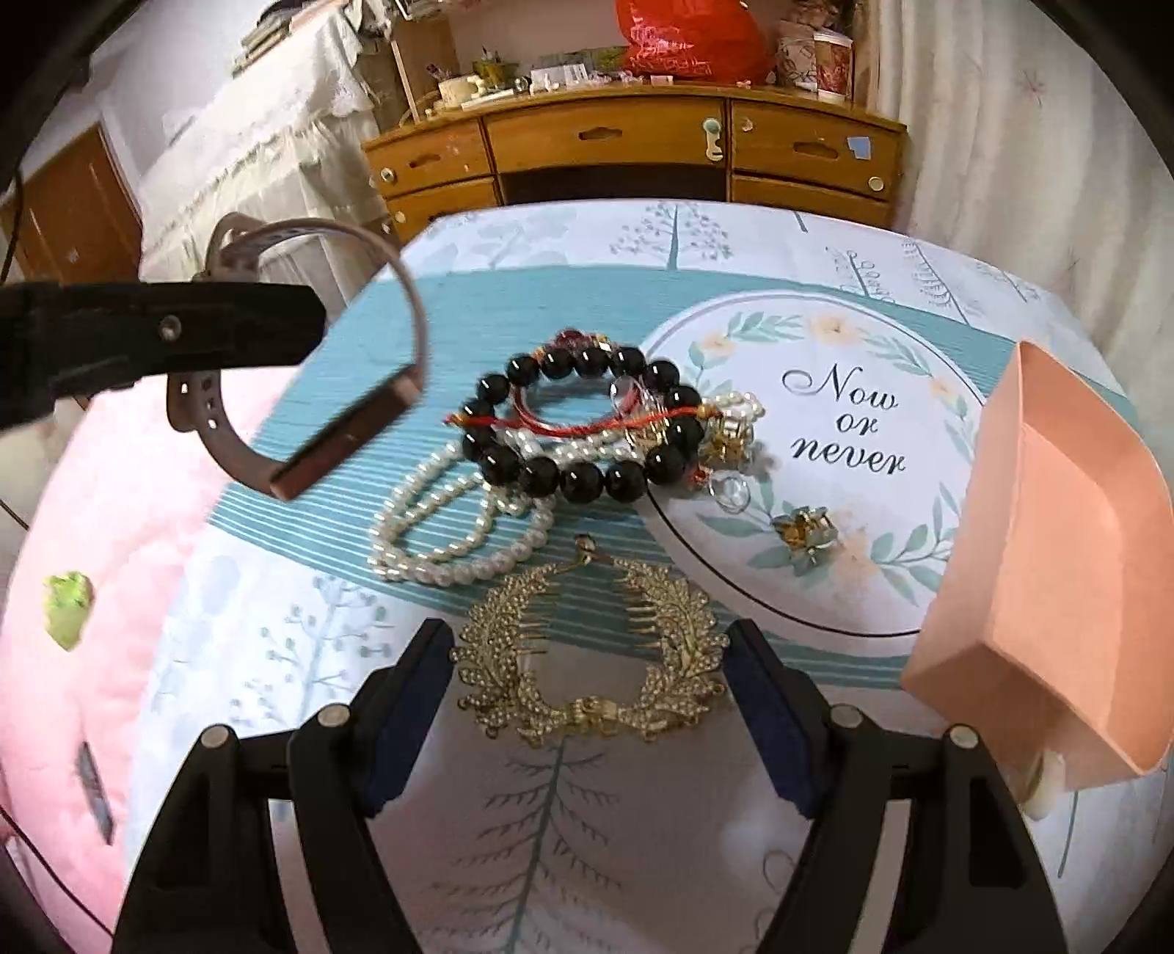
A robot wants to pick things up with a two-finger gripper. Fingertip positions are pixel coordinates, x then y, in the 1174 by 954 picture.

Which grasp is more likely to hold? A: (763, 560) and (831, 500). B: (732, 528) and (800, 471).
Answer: A

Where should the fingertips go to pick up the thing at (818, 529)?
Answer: [[776, 557], [829, 512]]

